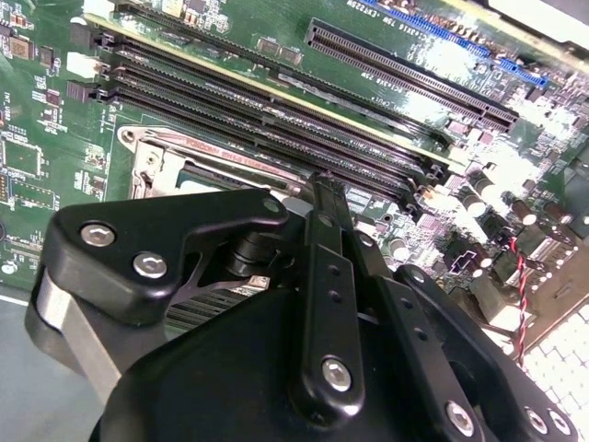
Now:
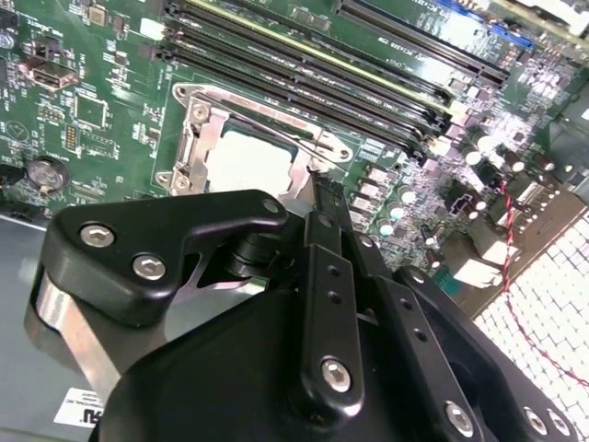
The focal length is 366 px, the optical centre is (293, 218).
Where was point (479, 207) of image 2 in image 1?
[484, 265]
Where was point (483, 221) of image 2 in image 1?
[488, 278]
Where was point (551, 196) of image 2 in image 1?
[569, 253]
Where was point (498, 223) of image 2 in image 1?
[506, 282]
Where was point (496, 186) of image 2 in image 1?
[504, 243]
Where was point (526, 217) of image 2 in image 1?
[539, 276]
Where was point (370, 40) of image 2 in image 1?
[351, 75]
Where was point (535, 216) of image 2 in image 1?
[549, 275]
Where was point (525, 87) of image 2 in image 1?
[535, 129]
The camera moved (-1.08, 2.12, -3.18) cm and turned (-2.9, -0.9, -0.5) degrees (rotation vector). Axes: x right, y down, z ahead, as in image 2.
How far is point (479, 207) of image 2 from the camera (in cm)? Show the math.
Match in image 1: (484, 265)
Lens distortion: small
Corrected for the turn = (484, 265) rotated by (2.9, 0.9, 0.5) degrees = (490, 248)
Shift in y = 248 − 207 = 41 px
Pixels from centre = 248 − 218 = 30 px
Depth = (focal length × move down − pixels from centre × move ahead) ÷ shift = (366 × 2.12 − 30 × (-3.18)) ÷ 41 = (775.92 − (-95.4)) ÷ 41 = 871.32 ÷ 41 = 21.3 cm
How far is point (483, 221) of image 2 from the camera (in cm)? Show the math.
Match in image 1: (488, 278)
Lens distortion: small
Corrected for the turn = (488, 278) rotated by (2.9, 0.9, 0.5) degrees = (494, 261)
Shift in y = 261 − 221 = 40 px
Pixels from centre = 261 − 218 = 43 px
Depth = (focal length × move down − pixels from centre × move ahead) ÷ shift = (366 × 2.12 − 43 × (-3.18)) ÷ 40 = (775.92 − (-136.74)) ÷ 40 = 912.66 ÷ 40 = 22.8 cm
